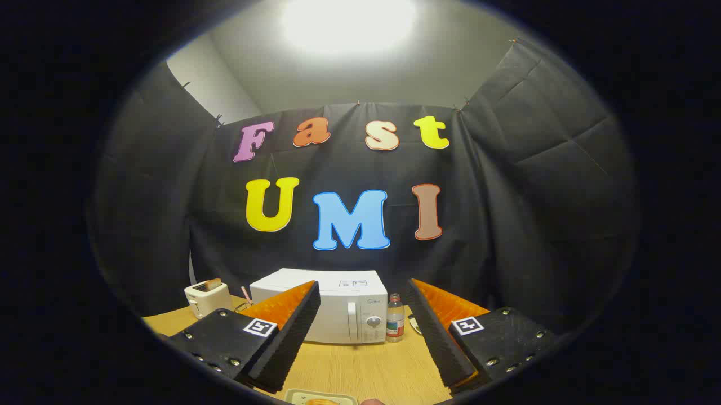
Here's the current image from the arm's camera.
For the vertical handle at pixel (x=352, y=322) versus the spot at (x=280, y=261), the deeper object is the spot at (x=280, y=261).
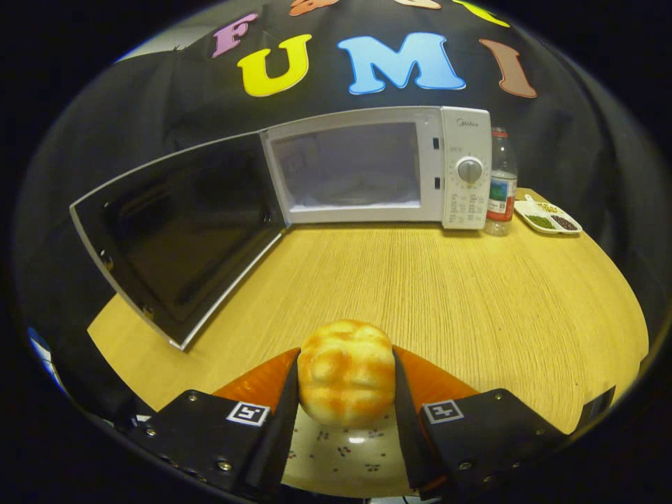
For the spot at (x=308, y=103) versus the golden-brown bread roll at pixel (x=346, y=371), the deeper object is the spot at (x=308, y=103).
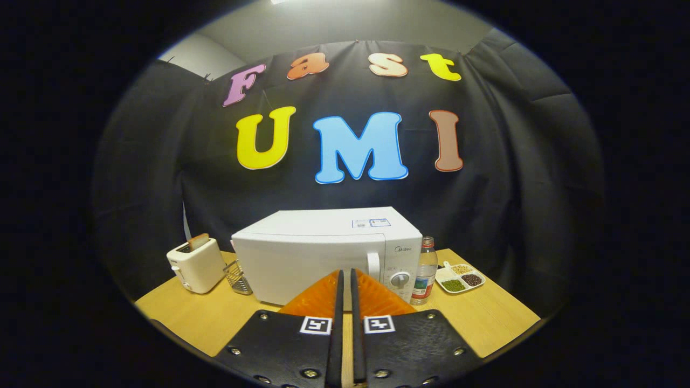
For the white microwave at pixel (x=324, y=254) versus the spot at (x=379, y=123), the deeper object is the spot at (x=379, y=123).
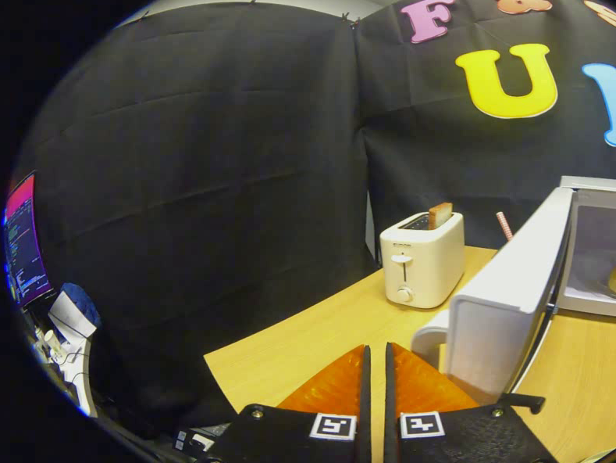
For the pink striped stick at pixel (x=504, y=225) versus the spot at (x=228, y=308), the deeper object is the spot at (x=228, y=308).
